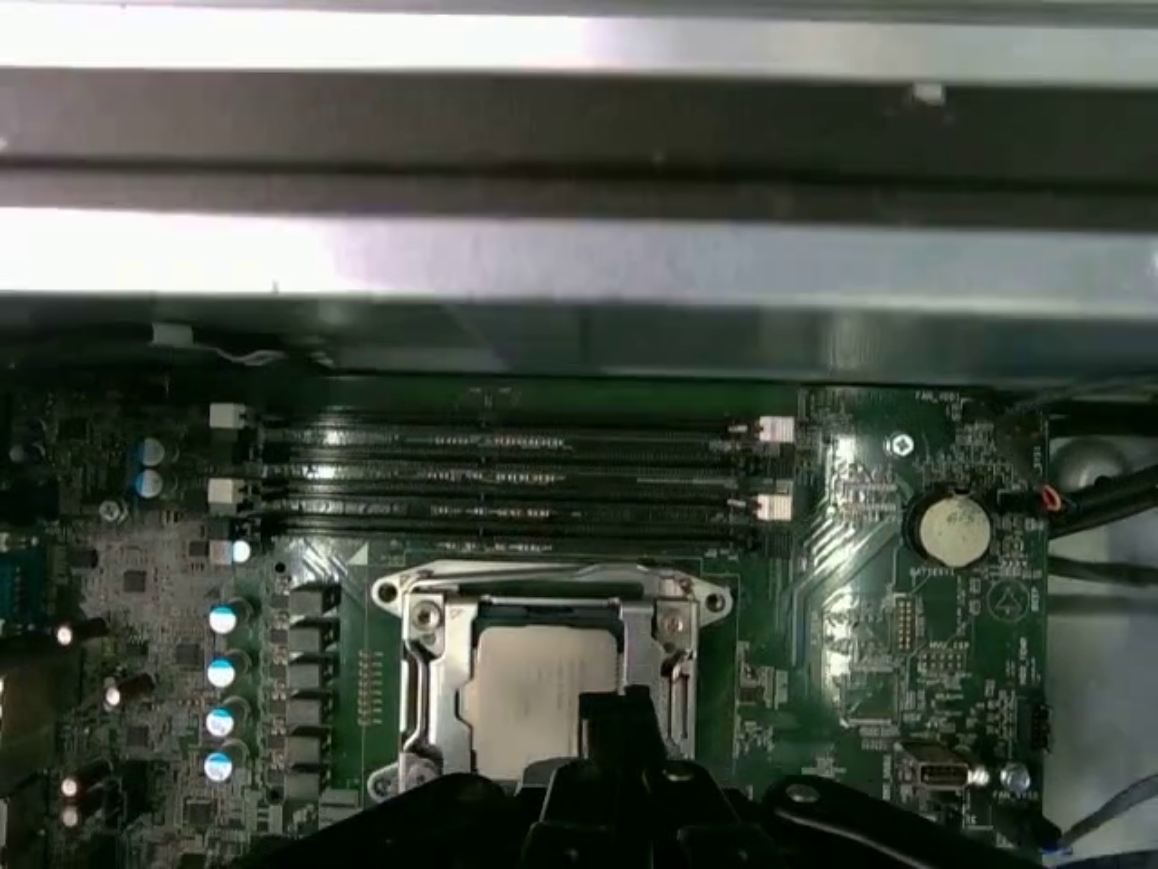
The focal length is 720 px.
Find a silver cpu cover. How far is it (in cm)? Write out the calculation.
Pixel: (503, 638)
Edge pixels: (402, 679), (695, 679)
Size in pixels = 695 - 402 = 293 px
Actual size ~ 8.2 cm
Depth = focal length * actual size / size in pixels = 720 * 8.2 / 293 = 20.2 cm
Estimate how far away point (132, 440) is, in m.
0.208
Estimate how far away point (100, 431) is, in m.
0.209
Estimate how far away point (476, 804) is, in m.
0.104
